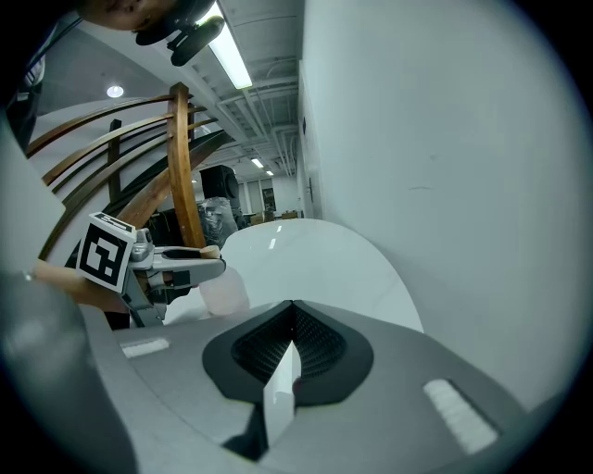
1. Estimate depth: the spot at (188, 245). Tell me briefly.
The spot at (188, 245) sits 1111 mm from the camera.
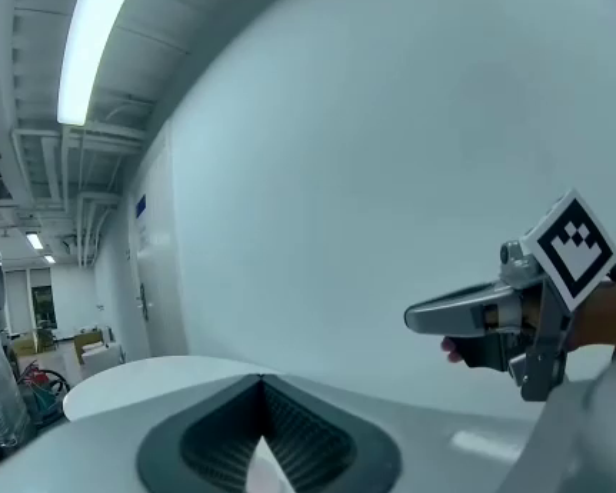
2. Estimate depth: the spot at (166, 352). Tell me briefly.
The spot at (166, 352) sits 1177 mm from the camera.
